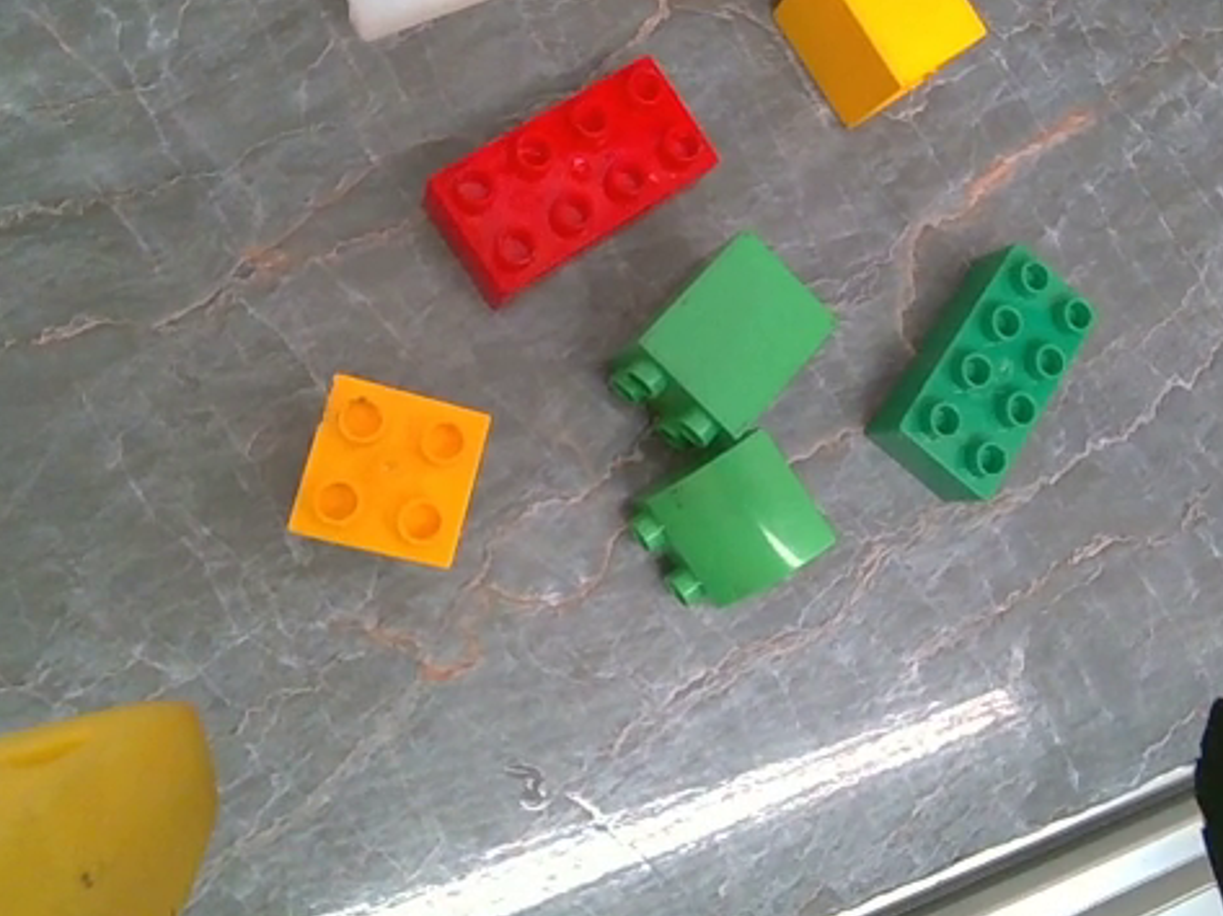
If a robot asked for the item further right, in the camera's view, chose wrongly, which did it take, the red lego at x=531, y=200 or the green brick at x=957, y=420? the red lego
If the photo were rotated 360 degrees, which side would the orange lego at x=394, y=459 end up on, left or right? left
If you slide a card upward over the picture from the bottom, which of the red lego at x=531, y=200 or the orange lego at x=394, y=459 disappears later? the red lego
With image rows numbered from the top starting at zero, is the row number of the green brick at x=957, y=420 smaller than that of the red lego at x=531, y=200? no
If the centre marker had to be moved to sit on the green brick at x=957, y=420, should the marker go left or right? right
